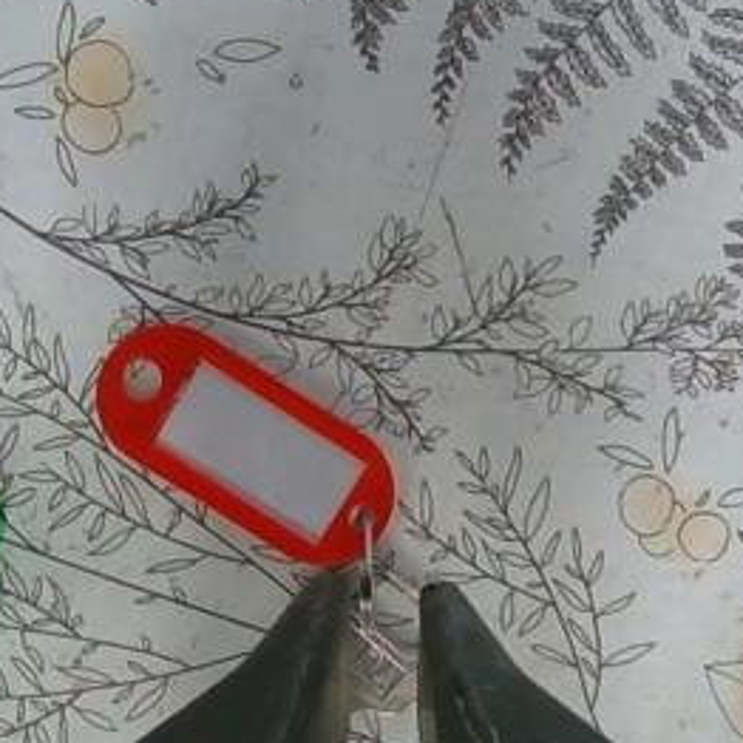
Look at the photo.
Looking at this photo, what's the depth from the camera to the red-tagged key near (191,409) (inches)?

approximately 6.6 in

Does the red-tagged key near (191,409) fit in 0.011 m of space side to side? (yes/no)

no

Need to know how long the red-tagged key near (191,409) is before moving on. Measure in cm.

approximately 4.8 cm

